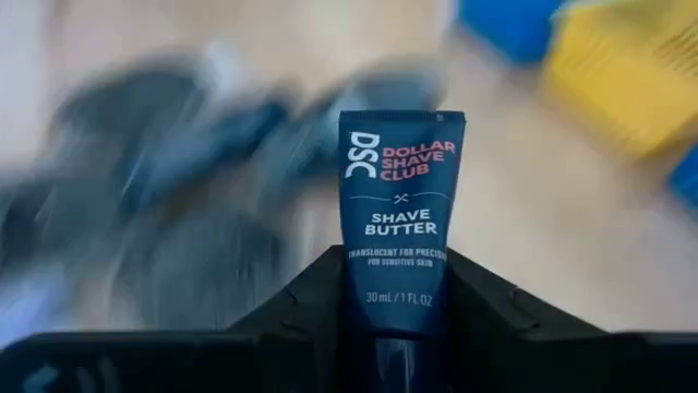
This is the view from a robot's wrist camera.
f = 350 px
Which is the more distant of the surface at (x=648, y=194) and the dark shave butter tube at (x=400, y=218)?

The surface at (x=648, y=194) is farther.

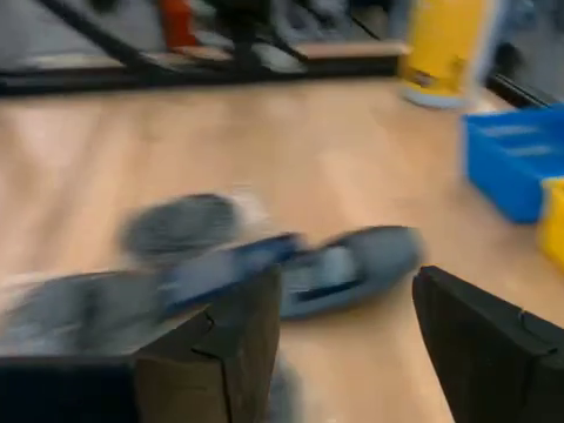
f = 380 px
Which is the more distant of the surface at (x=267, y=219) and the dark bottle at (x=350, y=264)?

The surface at (x=267, y=219) is farther.

